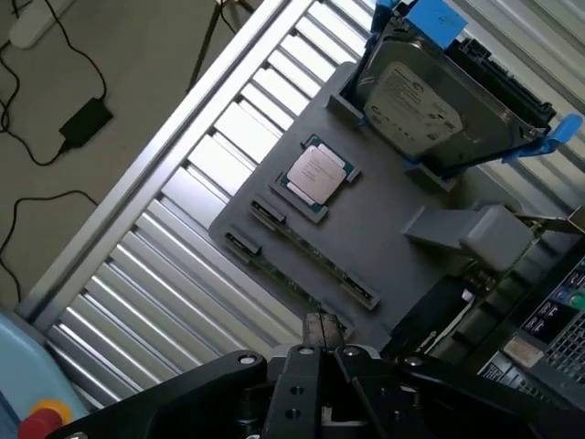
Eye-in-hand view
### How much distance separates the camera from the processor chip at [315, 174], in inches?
~12.5 in

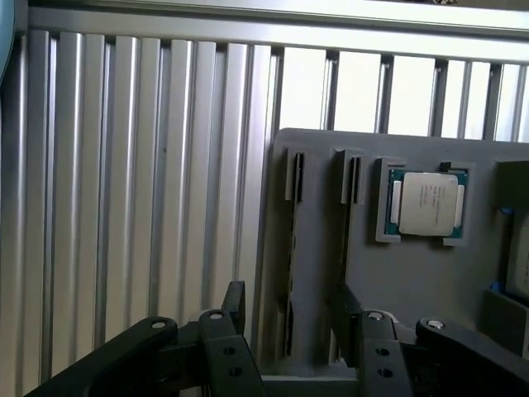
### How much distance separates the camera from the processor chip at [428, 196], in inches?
~8.5 in

